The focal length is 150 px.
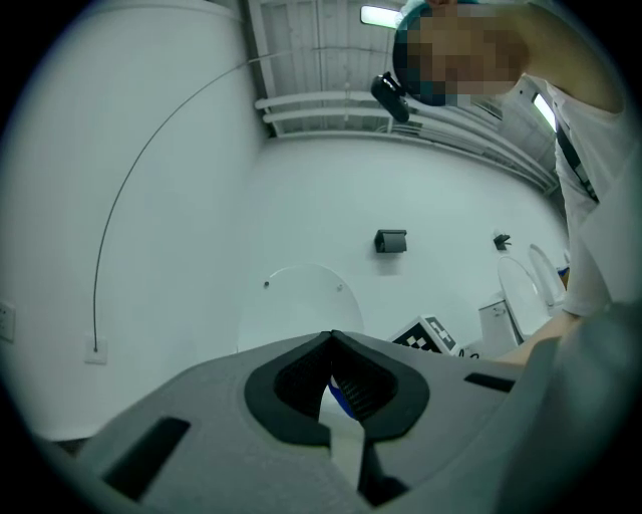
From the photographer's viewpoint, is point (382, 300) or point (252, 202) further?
point (252, 202)

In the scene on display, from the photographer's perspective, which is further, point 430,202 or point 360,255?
point 430,202

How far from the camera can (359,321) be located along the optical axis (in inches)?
17.45

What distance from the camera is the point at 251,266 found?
863mm

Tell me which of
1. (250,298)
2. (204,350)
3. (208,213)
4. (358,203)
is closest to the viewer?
(250,298)

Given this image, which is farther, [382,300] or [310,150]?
[310,150]

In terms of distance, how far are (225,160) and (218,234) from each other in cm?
56.1

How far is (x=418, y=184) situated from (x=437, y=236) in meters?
0.555

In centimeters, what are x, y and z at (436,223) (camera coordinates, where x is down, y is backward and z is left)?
(-24.7, -96.2, -83.7)

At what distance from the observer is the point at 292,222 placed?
987mm

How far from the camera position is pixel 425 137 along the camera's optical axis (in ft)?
4.700

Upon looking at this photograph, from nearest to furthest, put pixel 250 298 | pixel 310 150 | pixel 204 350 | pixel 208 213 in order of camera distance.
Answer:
pixel 250 298 < pixel 204 350 < pixel 208 213 < pixel 310 150

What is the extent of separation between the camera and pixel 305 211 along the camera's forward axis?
1.024 m

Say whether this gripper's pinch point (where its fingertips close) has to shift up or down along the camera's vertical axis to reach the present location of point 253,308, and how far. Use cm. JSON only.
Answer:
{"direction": "down", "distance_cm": 10.9}

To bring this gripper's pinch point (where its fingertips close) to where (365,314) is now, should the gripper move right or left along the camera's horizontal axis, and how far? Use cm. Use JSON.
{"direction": "right", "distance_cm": 20.3}

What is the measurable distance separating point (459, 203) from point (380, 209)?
0.840 metres

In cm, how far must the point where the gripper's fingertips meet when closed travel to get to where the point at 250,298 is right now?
42.6

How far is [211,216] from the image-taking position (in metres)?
0.814

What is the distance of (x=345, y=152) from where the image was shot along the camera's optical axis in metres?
1.358

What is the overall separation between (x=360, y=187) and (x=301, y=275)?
931 mm

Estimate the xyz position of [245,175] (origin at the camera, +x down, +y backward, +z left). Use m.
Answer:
(-0.740, -1.190, 0.716)

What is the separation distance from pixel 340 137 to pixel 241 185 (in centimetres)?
127.5

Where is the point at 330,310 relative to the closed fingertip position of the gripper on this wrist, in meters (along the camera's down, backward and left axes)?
(0.123, -0.366, -0.013)

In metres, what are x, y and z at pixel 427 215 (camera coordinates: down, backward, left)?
(-0.311, -0.993, -0.782)

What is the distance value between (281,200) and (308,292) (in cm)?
84.2

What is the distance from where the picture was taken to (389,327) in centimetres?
69.2

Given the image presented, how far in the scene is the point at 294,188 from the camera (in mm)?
1131
